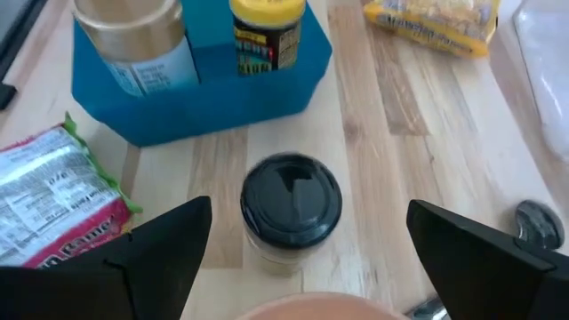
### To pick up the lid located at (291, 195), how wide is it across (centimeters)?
Approx. 4.3 cm

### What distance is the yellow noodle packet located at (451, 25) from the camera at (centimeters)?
Approx. 28.9 cm

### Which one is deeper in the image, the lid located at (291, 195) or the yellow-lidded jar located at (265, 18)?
The yellow-lidded jar

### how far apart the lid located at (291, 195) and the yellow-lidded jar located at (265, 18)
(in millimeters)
Approx. 117 mm

